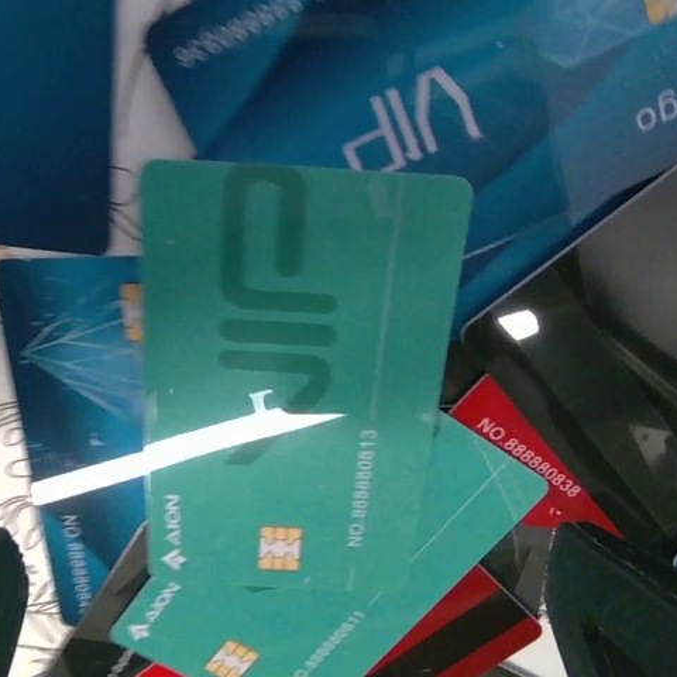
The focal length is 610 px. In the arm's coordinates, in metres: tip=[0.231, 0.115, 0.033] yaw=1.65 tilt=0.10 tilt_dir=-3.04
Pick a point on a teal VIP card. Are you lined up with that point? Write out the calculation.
Teal VIP card: at (303, 257)
Where the gripper would land: (293, 477)
Offset right in the picture ≈ 0.003 m
Offset up in the picture ≈ 0.044 m
Picture right, in the arm's axes = (cos(yaw), sin(yaw)) = (cos(1.65), sin(1.65)) = (-0.079, 0.997)
Picture up, in the arm's axes = (-sin(yaw), cos(yaw)) = (-0.997, -0.079)
Move = offset right × picture right + offset up × picture up = 0.003 × (-0.079, 0.997) + 0.044 × (-0.997, -0.079) = (-0.044, 0.000) m
New position = tip + move = (0.231, 0.115) + (-0.044, 0.000) = (0.187, 0.115) m
Length of the move = √((-0.044)² + 0.000²) = 0.044 m
Lined up (within 0.02 m)? 0.044 ≥ 0.02, so no
